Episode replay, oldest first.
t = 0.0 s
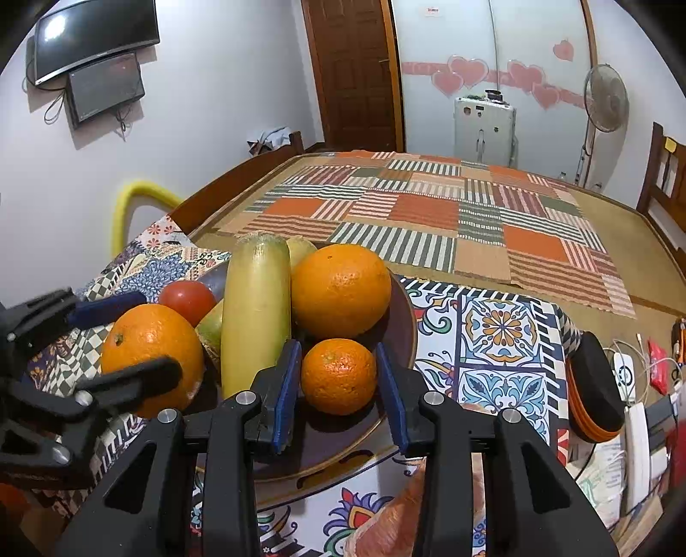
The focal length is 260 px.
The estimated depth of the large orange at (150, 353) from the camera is 9.9 cm.
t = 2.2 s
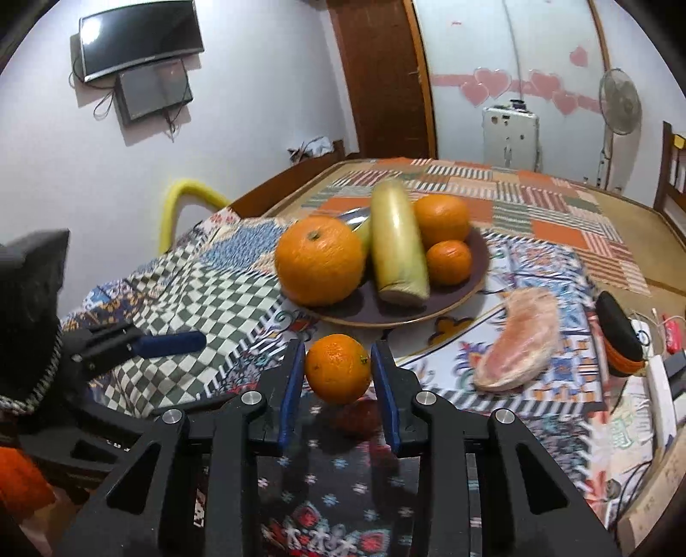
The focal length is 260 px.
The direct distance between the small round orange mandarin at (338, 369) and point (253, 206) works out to 88.6 cm.
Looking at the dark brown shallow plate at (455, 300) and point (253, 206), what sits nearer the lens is the dark brown shallow plate at (455, 300).
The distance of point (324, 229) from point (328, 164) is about 122.5 cm.
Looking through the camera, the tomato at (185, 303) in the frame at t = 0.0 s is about 15.6 cm away.
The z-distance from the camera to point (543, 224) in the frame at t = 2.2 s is 57.9 cm.
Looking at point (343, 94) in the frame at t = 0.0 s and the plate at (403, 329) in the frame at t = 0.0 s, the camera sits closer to the plate at (403, 329) in the frame at t = 0.0 s.
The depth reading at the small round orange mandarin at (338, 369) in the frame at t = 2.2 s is 10.8 cm.
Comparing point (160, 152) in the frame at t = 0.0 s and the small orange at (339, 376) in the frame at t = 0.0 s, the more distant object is point (160, 152) in the frame at t = 0.0 s.
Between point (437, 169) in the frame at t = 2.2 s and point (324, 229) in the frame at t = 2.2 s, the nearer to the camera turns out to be point (324, 229) in the frame at t = 2.2 s.
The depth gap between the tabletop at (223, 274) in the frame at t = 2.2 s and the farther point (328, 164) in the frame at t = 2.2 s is 95.2 cm.
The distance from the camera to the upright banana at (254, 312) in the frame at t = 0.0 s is 12.2 cm.
